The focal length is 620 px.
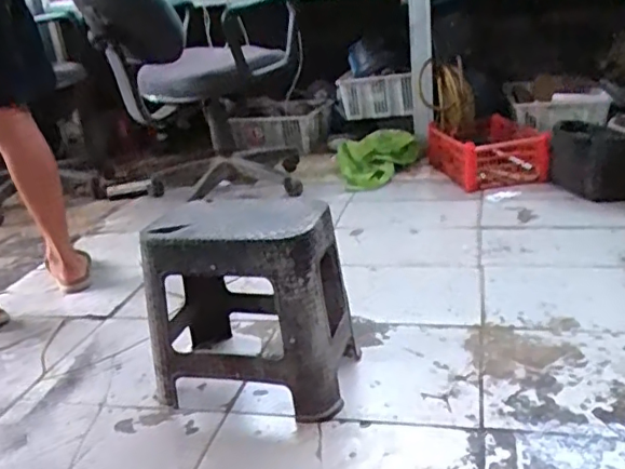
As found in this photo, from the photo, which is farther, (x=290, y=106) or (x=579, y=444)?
(x=290, y=106)

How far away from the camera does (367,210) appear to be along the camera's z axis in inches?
71.98

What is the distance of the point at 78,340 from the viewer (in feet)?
4.252

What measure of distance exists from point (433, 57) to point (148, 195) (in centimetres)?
116.8

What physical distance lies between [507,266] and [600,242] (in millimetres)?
246

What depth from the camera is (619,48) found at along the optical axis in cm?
241.2

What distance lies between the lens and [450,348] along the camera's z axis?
109.9 cm

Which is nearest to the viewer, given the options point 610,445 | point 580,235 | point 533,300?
point 610,445

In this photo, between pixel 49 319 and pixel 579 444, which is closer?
pixel 579 444

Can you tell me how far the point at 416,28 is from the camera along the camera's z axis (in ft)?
7.462

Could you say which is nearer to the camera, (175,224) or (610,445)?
(610,445)

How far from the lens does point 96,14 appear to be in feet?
5.610

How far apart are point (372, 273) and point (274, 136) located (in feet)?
4.058

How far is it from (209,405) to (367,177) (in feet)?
3.814

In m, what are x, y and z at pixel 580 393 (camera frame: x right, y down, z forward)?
(0.413, 0.246, 0.955)

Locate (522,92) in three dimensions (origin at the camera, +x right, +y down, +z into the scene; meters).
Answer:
(0.830, -0.559, 2.443)

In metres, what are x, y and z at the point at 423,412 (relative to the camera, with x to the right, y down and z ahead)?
(0.171, 0.273, 0.955)

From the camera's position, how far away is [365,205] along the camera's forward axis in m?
1.880

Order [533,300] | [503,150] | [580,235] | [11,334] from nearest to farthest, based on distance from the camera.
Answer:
[533,300]
[11,334]
[580,235]
[503,150]

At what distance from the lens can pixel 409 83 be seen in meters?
2.394

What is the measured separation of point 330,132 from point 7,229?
48.98 inches

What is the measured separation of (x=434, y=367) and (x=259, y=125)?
5.039 ft

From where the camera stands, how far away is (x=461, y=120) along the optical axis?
222.6 cm
